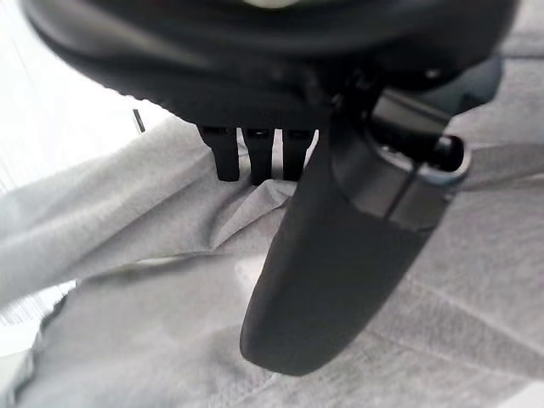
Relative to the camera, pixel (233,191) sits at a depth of 14.9cm.
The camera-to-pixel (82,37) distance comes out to 4.6cm.
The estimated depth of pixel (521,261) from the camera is 11.9cm.
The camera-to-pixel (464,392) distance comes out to 10.8cm.
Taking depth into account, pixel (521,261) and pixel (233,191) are 14.7cm apart.
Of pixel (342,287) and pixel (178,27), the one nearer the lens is pixel (178,27).
